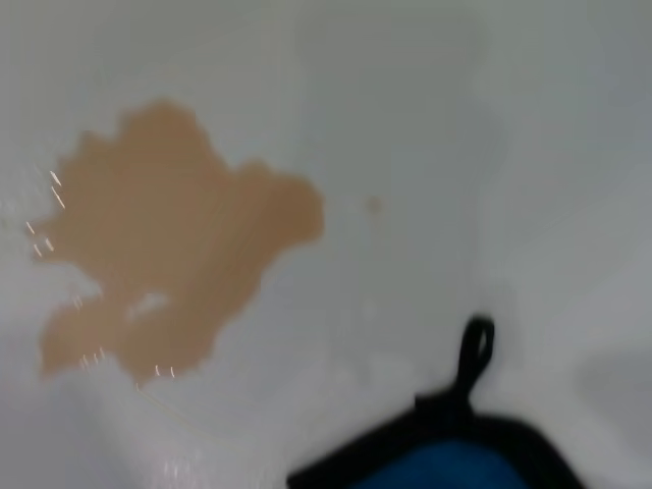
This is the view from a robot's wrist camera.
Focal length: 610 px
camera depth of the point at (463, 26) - 36.9 centimeters
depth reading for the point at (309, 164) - 34.5 centimeters
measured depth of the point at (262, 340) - 31.5 centimeters
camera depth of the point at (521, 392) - 29.6 centimeters
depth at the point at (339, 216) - 33.3 centimeters
